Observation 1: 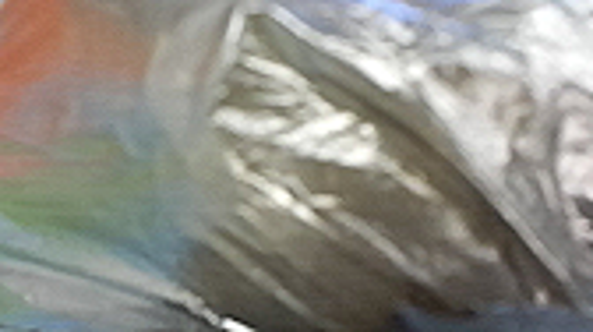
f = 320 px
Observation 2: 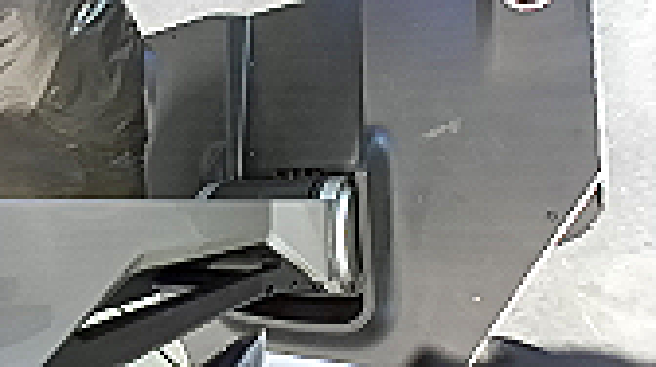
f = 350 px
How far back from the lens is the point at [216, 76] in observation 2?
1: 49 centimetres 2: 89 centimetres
1: 49 centimetres
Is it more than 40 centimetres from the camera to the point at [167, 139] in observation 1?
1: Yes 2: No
2: No
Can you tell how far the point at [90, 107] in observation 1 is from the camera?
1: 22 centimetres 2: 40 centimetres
1: 22 centimetres
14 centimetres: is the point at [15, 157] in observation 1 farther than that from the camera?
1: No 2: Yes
2: Yes
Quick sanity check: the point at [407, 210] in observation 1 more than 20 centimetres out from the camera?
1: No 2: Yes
2: Yes
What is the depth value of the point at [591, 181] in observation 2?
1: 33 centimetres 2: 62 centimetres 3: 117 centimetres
1: 33 centimetres
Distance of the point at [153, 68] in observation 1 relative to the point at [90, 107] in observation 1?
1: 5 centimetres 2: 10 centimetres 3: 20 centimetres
1: 5 centimetres
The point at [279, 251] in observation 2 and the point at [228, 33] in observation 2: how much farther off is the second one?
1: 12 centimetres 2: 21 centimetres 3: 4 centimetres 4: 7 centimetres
2: 21 centimetres
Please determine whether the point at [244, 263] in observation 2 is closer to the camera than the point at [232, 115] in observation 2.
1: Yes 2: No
1: Yes
